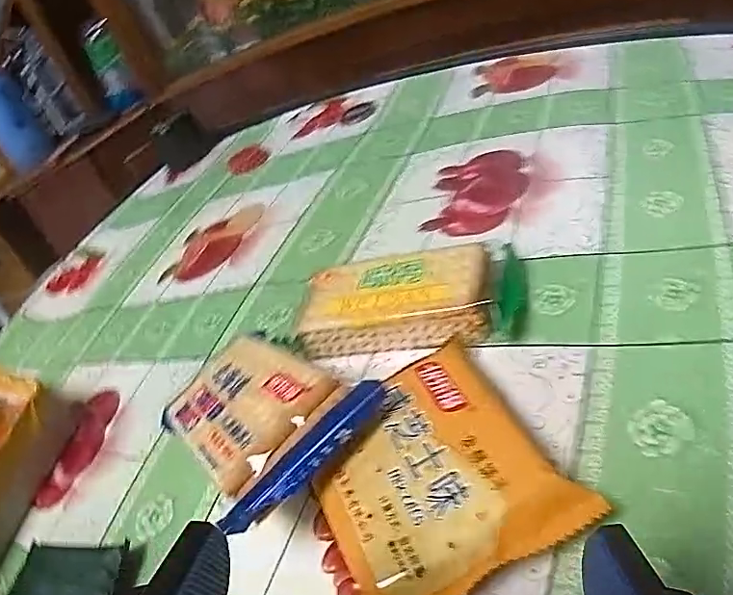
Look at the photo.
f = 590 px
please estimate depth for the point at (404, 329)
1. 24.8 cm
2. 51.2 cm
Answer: 1
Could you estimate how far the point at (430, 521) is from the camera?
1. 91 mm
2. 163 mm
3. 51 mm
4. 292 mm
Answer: 2
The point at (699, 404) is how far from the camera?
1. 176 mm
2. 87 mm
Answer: 1
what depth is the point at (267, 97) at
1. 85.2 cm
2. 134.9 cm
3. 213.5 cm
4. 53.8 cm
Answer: 2
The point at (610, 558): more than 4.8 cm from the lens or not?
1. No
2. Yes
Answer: 2
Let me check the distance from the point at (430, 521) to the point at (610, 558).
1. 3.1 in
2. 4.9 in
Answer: 1
